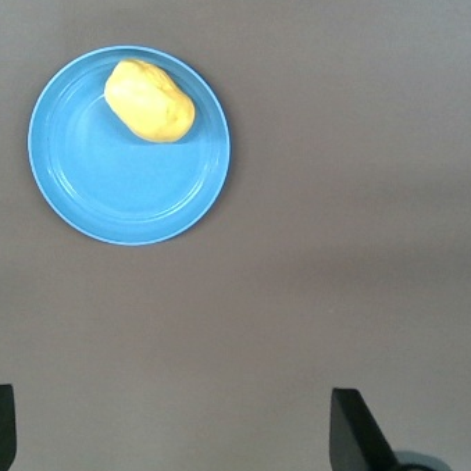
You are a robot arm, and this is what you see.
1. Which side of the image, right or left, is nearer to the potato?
left
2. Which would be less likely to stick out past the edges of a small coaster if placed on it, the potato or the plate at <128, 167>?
the potato
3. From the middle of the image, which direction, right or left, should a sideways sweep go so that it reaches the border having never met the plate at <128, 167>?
right
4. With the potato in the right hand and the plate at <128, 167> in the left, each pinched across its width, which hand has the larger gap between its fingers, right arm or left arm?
left arm
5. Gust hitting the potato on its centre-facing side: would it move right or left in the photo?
left
